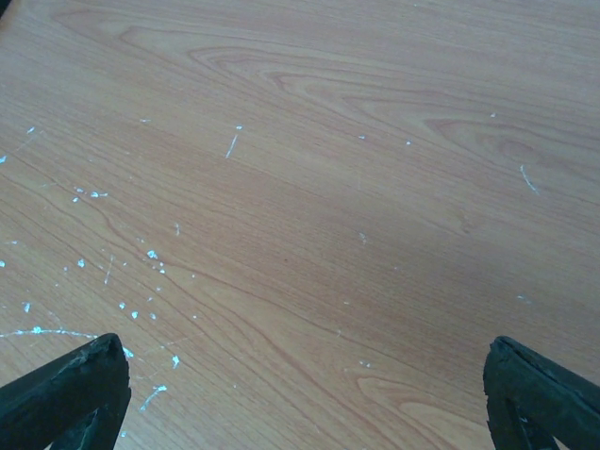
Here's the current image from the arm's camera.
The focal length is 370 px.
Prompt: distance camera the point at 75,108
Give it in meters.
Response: 0.348 m

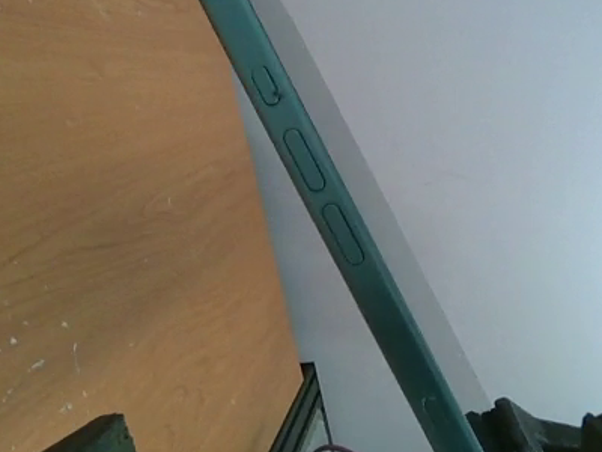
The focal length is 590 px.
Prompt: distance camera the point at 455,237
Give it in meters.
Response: 0.798 m

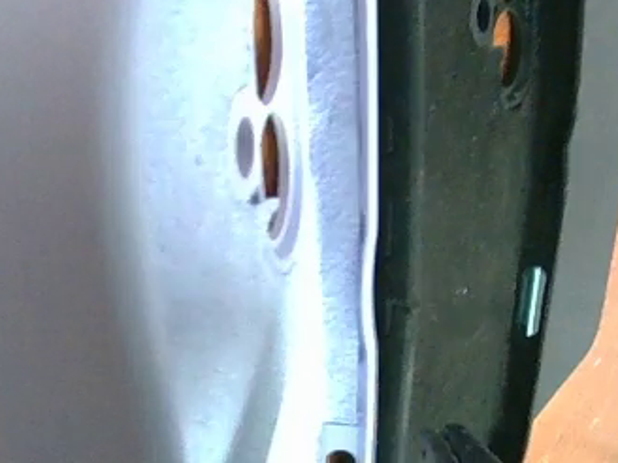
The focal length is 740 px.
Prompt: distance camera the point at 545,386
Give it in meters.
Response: 0.210 m

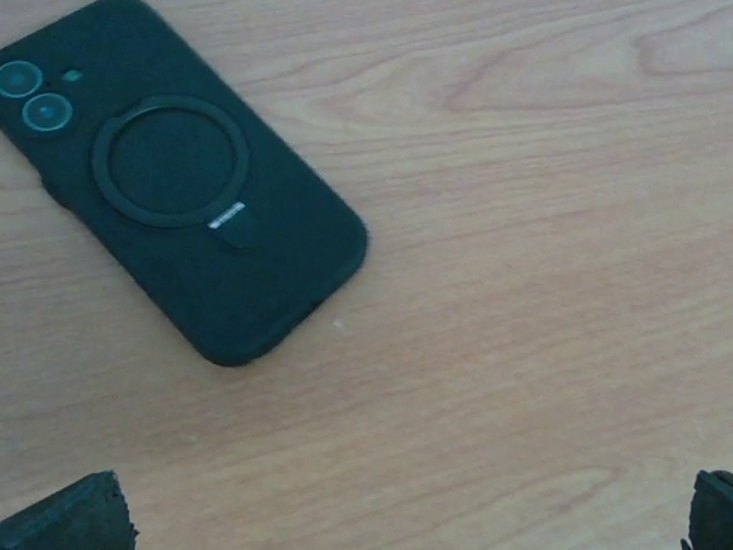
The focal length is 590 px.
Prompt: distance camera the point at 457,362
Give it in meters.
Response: 0.220 m

